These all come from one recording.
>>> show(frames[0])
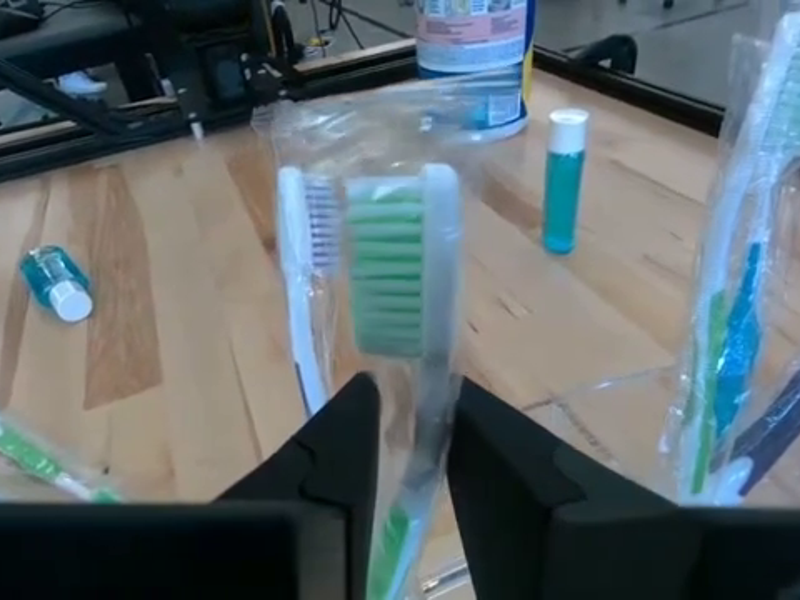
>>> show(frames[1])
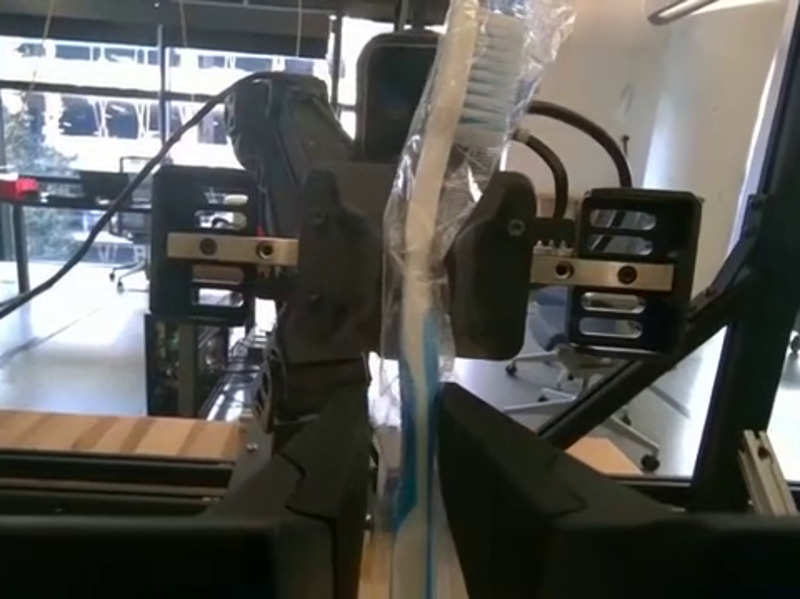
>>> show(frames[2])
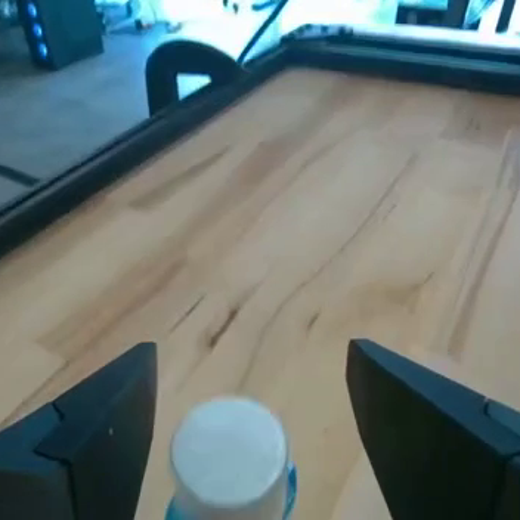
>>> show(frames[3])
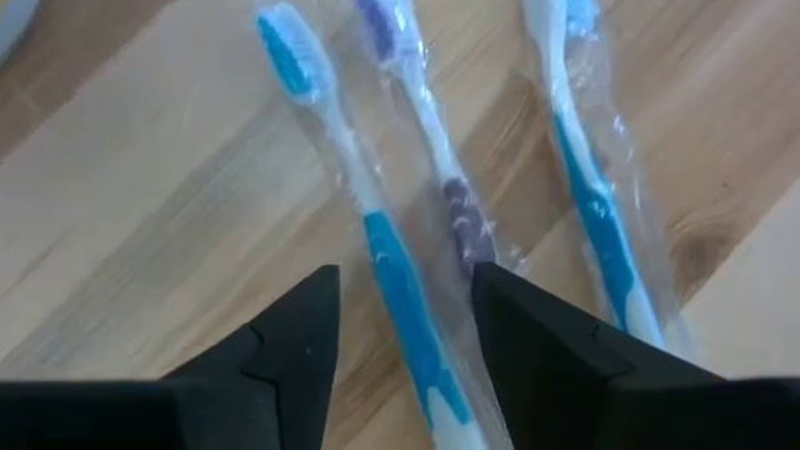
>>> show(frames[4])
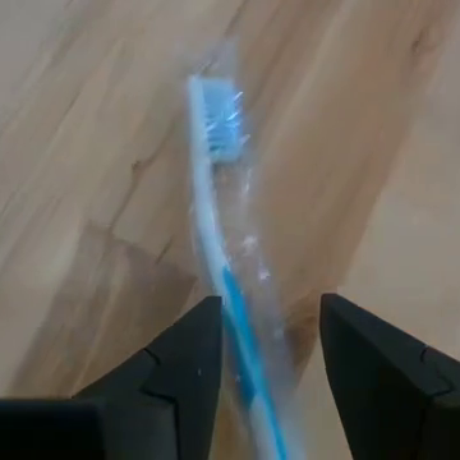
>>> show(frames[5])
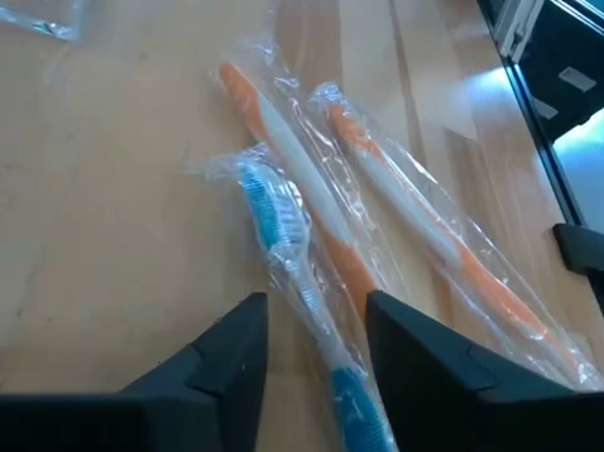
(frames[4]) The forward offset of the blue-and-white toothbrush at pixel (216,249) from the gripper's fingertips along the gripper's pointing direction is three centimetres.
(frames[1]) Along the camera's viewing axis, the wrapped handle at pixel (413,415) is eleven centimetres out.
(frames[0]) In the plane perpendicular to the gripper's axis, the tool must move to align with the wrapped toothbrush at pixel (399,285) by zero centimetres to the left and three centimetres up.
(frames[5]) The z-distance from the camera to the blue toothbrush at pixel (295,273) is twelve centimetres.
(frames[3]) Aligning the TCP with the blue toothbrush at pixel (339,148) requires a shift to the left.
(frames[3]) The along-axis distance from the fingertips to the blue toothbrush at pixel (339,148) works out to four centimetres.
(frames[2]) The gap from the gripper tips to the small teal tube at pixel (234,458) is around three centimetres.
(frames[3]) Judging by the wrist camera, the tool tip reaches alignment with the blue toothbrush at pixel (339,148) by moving up.
